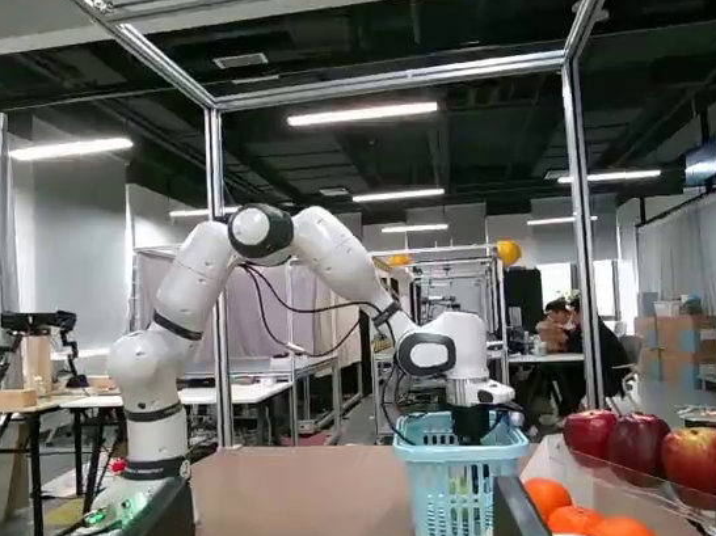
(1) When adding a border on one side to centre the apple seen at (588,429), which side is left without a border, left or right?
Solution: left
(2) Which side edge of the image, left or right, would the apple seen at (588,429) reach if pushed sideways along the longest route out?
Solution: left
